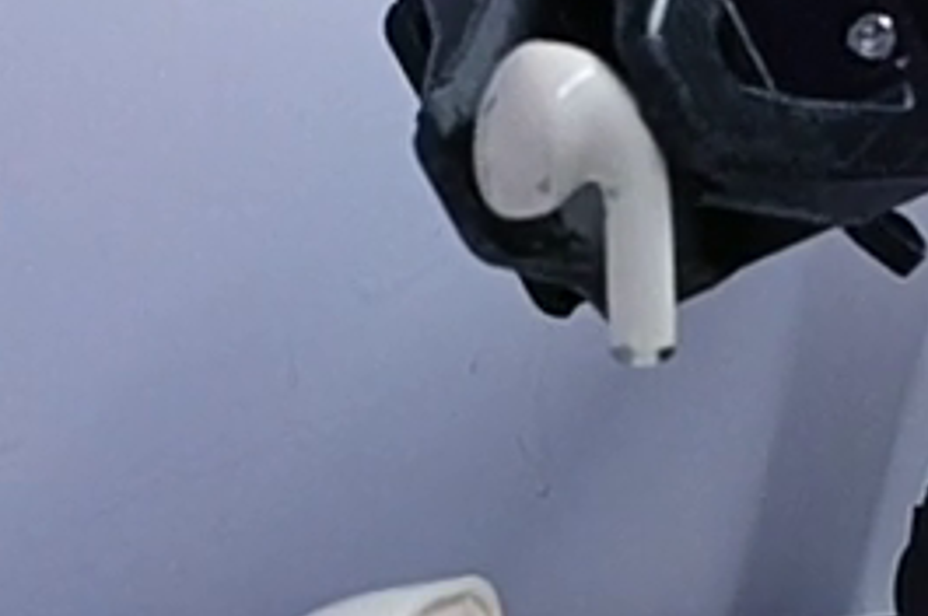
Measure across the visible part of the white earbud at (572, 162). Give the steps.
True size ≈ 2.5 cm
Edges: (496, 74), (674, 280)
Apparent size = √((674 - 496)² + (280 - 74)²) = 272 px
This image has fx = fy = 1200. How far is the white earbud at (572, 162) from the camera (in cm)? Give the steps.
Distance from the camera = focal length · true size / apparent size = 1200 · 2.5 / 272 = 11.0 cm
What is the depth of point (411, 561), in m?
0.73
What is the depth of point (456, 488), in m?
0.72
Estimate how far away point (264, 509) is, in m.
0.71
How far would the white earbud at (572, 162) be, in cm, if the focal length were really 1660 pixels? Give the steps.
Distance from the camera = focal length · true size / apparent size = 1660 · 2.5 / 272 = 15.3 cm
